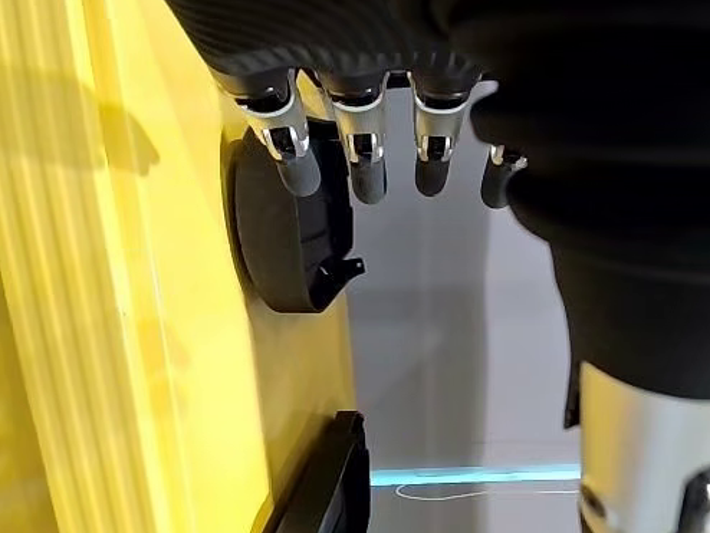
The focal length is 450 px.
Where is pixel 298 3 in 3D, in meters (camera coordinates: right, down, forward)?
(-0.009, -0.043, 0.079)

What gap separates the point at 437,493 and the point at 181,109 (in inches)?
37.05

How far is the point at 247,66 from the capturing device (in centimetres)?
10.1

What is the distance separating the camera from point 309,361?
1.491 ft

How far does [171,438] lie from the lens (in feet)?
0.72

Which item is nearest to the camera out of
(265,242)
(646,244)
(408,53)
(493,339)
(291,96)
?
(646,244)

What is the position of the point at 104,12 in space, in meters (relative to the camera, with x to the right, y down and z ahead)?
(-0.096, -0.097, 0.189)

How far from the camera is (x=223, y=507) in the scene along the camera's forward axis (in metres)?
0.26

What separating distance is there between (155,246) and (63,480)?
11.6 centimetres

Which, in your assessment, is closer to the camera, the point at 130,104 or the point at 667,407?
the point at 667,407

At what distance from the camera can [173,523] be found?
22.0cm

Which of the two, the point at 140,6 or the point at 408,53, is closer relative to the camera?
the point at 408,53

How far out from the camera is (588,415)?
68 mm

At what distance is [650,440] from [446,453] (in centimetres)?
96.8

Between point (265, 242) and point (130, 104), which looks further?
point (265, 242)

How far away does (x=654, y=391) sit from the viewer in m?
0.06

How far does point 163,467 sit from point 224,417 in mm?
57

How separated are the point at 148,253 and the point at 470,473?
0.92 m

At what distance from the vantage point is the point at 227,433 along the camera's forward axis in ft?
0.90

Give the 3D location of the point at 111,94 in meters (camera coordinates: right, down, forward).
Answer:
(-0.098, -0.069, 0.197)

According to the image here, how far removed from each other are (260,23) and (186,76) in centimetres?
18.8

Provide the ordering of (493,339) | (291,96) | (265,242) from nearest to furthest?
(291,96)
(265,242)
(493,339)

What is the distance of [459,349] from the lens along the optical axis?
2.986ft
